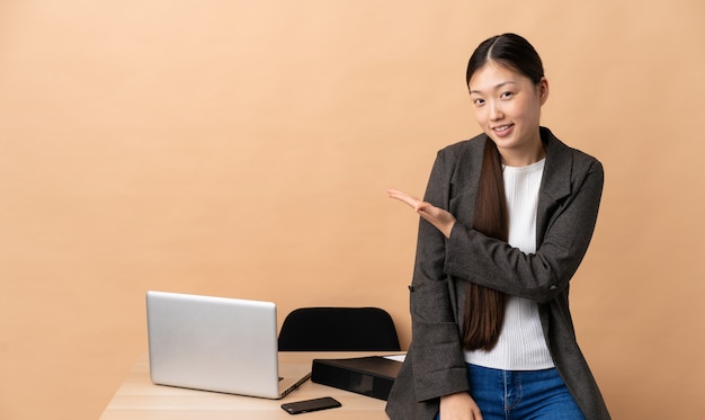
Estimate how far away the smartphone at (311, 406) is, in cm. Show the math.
Edge pixels: (283, 410), (338, 401)
Real span parallel to the image plane ≈ 16.0 cm
Span in the image = √((338 - 283)² + (410 - 401)²) = 56 px
Focal length ≈ 790 px
Depth = focal length · real span / span in the image = 790 · 16.0 / 56 = 225.7 cm
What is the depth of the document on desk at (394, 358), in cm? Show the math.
Edge pixels: (383, 357), (406, 355)
Real span parallel to the image plane ≈ 7.5 cm
Span in the image = √((406 - 383)² + (357 - 355)²) = 23 px
Depth = focal length · real span / span in the image = 790 · 7.5 / 23 = 257.6 cm
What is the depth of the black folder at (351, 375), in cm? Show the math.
Edge pixels: (312, 361), (394, 382)
Real span parallel to the image plane ≈ 25.9 cm
Span in the image = √((394 - 312)² + (382 - 361)²) = 85 px
Depth = focal length · real span / span in the image = 790 · 25.9 / 85 = 240.7 cm
